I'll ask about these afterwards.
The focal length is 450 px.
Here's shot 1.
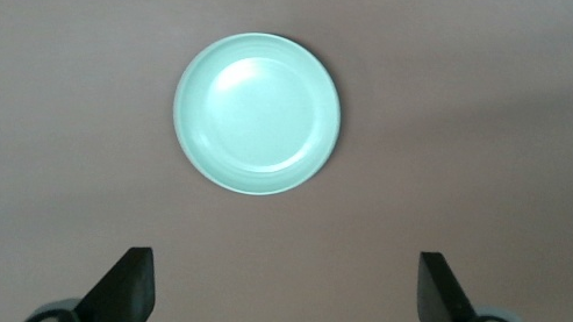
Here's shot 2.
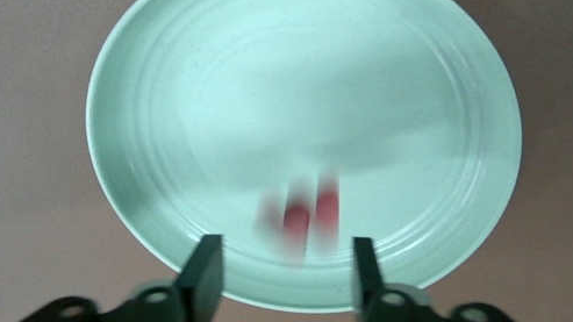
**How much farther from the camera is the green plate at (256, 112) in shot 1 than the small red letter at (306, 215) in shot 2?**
12.7 inches.

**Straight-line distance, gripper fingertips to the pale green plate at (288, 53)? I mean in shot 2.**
3.7 inches.

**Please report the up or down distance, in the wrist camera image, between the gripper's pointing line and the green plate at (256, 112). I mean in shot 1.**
Up 0.6 inches.

